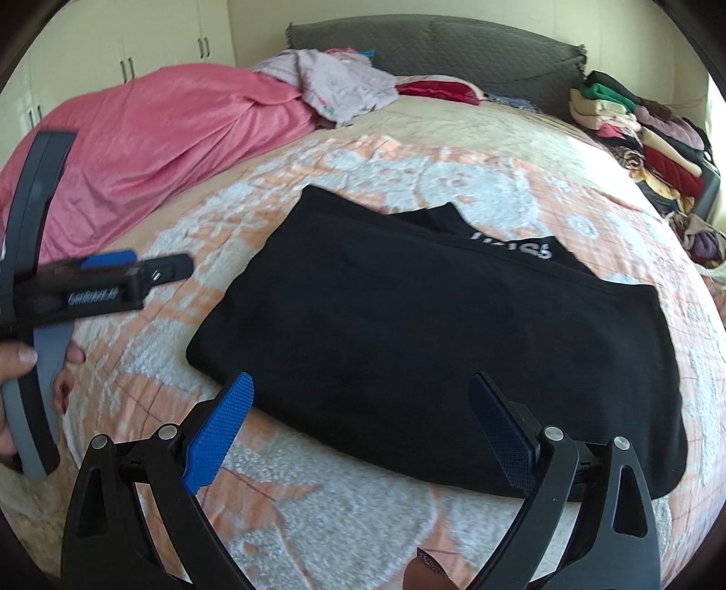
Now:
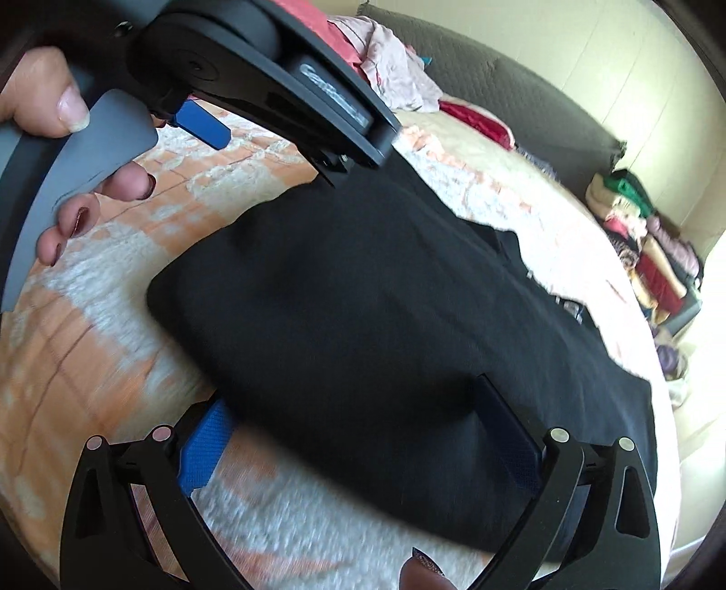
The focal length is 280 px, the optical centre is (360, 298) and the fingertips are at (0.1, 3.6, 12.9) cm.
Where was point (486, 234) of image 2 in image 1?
[424, 219]
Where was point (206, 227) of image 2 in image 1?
[213, 301]
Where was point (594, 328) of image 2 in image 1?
[567, 256]
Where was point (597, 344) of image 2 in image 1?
[572, 271]
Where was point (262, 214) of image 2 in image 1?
[236, 289]
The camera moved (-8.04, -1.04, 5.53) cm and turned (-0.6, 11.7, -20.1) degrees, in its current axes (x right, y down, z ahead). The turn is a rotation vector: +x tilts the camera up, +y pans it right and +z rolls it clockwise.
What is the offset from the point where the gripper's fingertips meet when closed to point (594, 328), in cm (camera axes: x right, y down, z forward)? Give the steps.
In image 1: (567, 256)
Lens distortion: too large to triangulate
Depth ≈ 21.9 cm
Right of the camera ≈ 25.0 cm
Down from the camera ≈ 3.3 cm
Offset = (right, down, depth) - fingertips = (25.0, 3.3, 21.9) - (0.1, 3.6, 12.9) = (24.9, -0.3, 9.0) cm
Between the fingers? no
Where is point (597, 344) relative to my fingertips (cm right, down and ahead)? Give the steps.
In image 1: (572, 271)
Lens distortion: too large to triangulate
Depth ≈ 19.8 cm
Right of the camera ≈ 23.4 cm
Down from the camera ≈ 4.6 cm
Offset = (right, down, depth) - fingertips = (23.4, 4.6, 19.8) - (0.1, 3.6, 12.9) = (23.3, 1.0, 6.9) cm
Between the fingers? no
